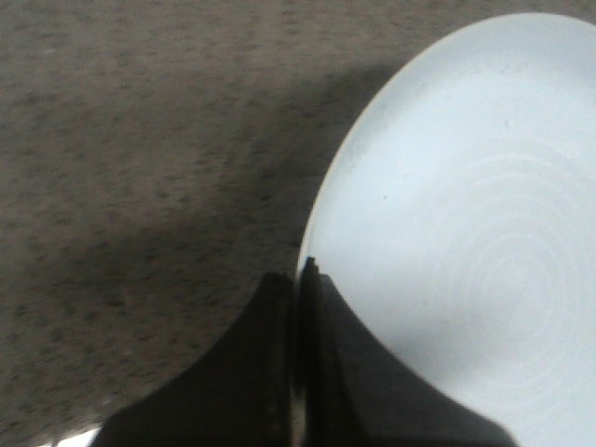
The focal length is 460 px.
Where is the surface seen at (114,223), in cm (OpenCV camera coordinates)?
(-7.2, 0.8, 18.0)

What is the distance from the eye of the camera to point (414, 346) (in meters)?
0.17

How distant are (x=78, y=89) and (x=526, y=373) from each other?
8.36 inches

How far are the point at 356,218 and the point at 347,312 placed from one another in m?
0.06

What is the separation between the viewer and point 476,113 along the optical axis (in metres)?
0.17

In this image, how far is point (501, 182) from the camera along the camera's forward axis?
0.18 m

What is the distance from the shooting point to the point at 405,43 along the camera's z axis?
0.23 m

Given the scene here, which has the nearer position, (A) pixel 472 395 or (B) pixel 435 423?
(B) pixel 435 423

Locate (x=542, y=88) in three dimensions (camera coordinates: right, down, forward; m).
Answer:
(0.097, -0.045, 0.183)

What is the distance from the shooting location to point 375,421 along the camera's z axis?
0.06m

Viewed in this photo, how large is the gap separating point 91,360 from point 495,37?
186 millimetres

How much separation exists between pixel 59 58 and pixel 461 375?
201 mm

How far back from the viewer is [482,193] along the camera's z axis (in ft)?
0.59

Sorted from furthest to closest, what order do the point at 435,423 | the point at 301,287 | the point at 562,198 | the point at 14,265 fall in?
the point at 562,198 > the point at 14,265 > the point at 301,287 > the point at 435,423

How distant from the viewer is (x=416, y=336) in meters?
0.17

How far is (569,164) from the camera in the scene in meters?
0.19

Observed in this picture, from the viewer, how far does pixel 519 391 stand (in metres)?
0.18

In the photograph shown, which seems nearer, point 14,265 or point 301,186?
point 14,265

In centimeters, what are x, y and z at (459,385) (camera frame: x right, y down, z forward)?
(6.1, 6.9, 17.5)

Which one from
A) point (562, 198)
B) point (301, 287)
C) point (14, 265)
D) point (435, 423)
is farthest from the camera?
point (562, 198)

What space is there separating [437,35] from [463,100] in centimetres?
8.8

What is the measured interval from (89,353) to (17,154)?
8.0 centimetres

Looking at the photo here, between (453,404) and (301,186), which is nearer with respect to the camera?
(453,404)
